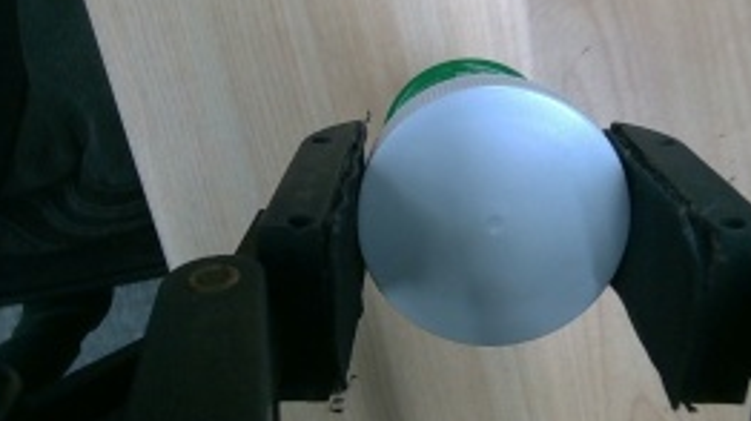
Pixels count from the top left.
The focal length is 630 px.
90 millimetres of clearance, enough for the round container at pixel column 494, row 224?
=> yes
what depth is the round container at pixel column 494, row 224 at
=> approximately 0.088 metres
